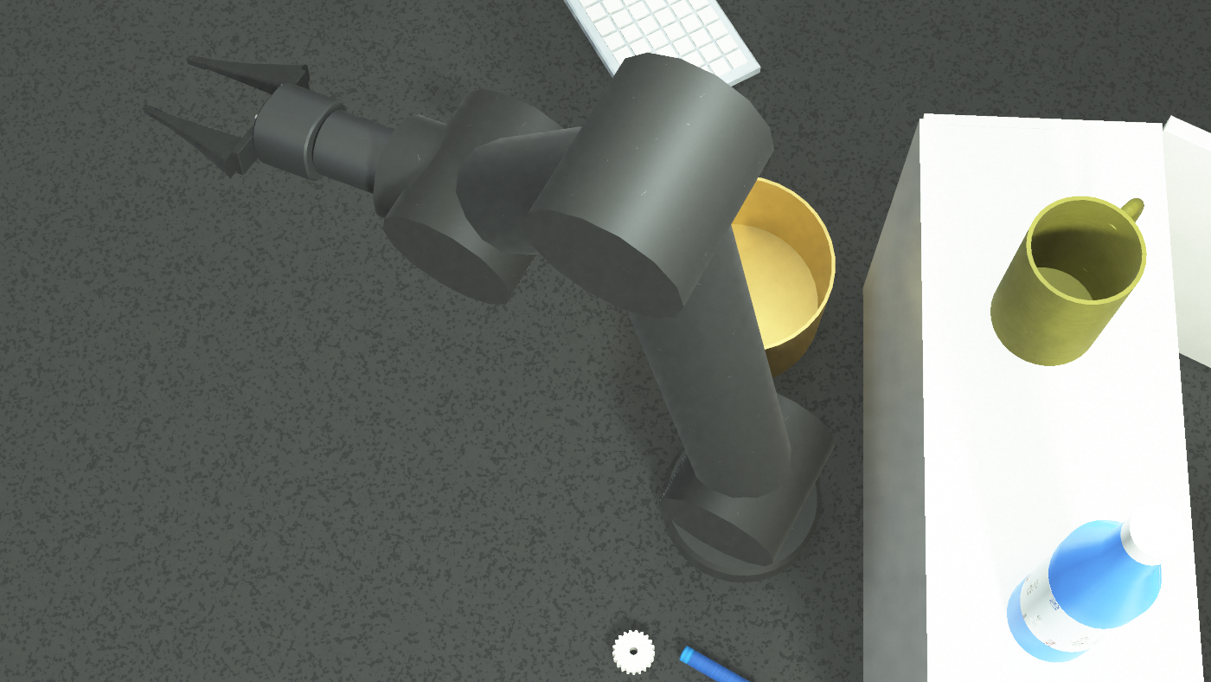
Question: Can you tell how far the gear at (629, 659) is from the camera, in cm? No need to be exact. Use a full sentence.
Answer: The gear at (629, 659) is at a depth of 136 cm.

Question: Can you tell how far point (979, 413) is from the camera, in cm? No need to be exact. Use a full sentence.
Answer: Point (979, 413) is at a depth of 111 cm.

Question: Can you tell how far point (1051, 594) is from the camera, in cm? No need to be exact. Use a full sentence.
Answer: Point (1051, 594) is at a depth of 95 cm.

